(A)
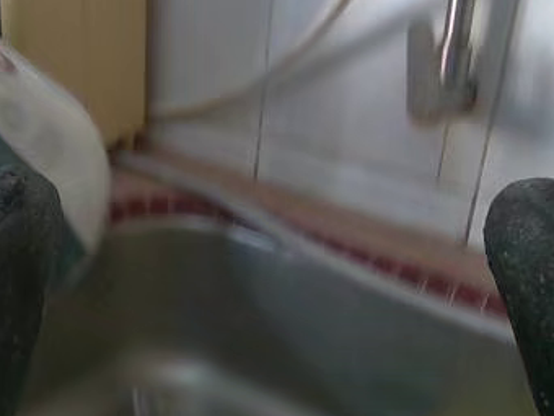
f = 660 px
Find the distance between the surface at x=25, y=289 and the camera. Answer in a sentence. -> The surface at x=25, y=289 sits about 0.082 m away.
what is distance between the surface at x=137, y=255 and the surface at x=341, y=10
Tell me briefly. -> Approximately 0.237 m.
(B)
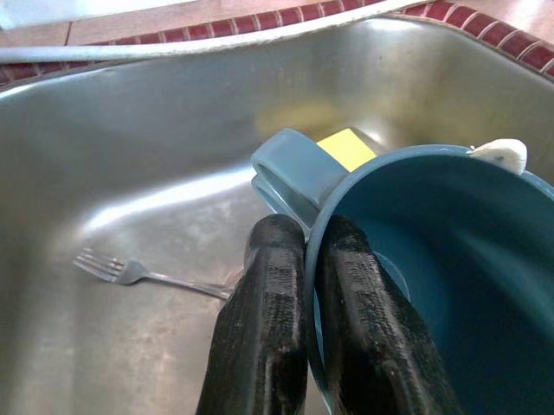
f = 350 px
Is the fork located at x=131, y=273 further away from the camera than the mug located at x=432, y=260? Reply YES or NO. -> YES
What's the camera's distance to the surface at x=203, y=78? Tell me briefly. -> 0.283 m.
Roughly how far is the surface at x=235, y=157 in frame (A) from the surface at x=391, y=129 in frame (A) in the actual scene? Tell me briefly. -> Around 0.150 m.
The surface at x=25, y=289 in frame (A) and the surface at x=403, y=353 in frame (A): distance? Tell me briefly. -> approx 0.395 m
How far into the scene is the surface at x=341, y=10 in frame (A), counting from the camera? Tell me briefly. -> Around 0.463 m.
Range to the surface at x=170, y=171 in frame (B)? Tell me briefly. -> Roughly 0.338 m.
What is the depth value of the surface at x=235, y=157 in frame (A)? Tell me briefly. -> Around 0.589 m.
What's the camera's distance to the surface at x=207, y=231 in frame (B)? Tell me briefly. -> 0.337 m or so.
